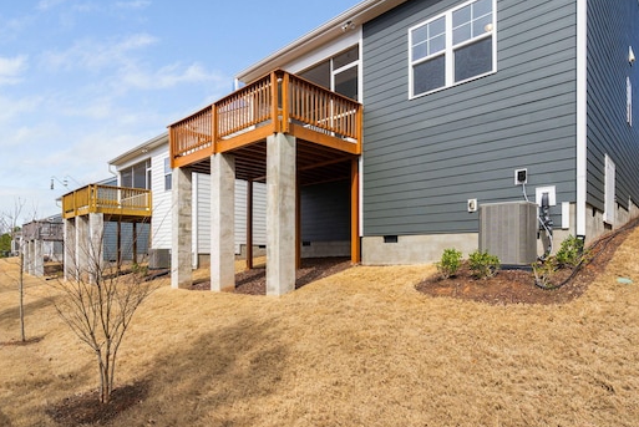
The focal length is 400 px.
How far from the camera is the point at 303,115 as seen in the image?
7.67 metres

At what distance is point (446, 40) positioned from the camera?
753 centimetres

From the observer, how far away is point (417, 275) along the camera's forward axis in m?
6.71

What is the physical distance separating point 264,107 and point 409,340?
18.0 ft

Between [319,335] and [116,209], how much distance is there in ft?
44.5

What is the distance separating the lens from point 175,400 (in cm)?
412

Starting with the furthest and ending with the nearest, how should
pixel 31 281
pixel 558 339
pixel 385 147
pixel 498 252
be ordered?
pixel 31 281
pixel 385 147
pixel 498 252
pixel 558 339

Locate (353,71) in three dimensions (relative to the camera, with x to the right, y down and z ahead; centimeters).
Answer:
(85, -356, 986)

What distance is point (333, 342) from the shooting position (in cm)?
457

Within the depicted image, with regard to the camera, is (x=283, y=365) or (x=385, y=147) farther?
(x=385, y=147)

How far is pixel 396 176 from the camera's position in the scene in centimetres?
831

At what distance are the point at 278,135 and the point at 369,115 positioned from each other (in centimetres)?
271

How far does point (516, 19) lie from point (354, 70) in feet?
13.4

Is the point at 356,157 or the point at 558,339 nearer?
the point at 558,339

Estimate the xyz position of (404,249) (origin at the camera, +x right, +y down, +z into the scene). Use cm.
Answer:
(175, 74, 812)

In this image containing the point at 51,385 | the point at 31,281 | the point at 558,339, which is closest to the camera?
the point at 558,339

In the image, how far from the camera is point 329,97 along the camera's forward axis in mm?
8478

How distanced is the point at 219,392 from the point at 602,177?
23.8ft

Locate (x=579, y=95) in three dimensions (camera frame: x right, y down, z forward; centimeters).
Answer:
(393, -179, 579)

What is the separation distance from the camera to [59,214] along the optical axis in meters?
32.2

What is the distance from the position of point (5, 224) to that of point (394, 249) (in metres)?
8.86

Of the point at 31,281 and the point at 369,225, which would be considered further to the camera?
the point at 31,281

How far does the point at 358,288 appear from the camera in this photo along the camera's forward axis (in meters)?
6.68
